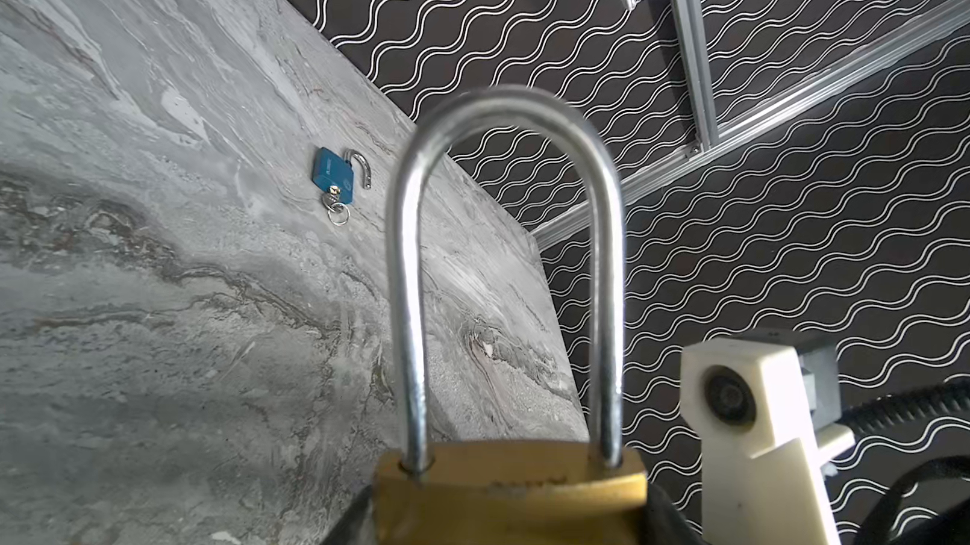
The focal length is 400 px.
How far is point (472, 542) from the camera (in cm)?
7.9
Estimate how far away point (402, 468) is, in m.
0.08
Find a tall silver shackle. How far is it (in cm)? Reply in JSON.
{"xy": [503, 105], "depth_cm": 7.2}
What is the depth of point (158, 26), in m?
0.28
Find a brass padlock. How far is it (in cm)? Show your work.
Position in the image: (508, 522)
Endpoints: (396, 375), (621, 375)
Span in the image = 621 - 396 = 225 px
Physical span ~ 4.6 cm
Distance from the camera = focal length * physical span / span in the image = 400 * 4.6 / 225 = 8.2 cm
